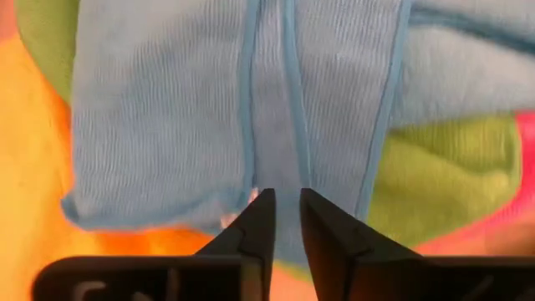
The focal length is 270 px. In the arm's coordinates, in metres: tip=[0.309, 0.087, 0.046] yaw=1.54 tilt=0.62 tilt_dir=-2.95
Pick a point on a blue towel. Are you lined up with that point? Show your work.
Blue towel: at (280, 167)
Where the gripper would land, going straight down: (291, 199)
Gap right in the image ~ -0.004 m
Gap up in the image ~ 0.014 m
Image right, in the arm's axes = (cos(yaw), sin(yaw)) = (cos(1.54), sin(1.54)) = (0.031, 1.000)
Image up, in the arm's axes = (-sin(yaw), cos(yaw)) = (-1.000, 0.031)
Move = gap right * image right + gap up * image up = -0.004 * (0.031, 1.000) + 0.014 * (-1.000, 0.031) = (-0.014, -0.004) m
Target = tip + move = (0.309, 0.087) + (-0.014, -0.004) = (0.295, 0.083) m
Length of the move = sqrt((-0.014)**2 + (-0.004)**2) = 0.015 m
Lined up (within 0.02 m)? 0.015 < 0.02, so yes
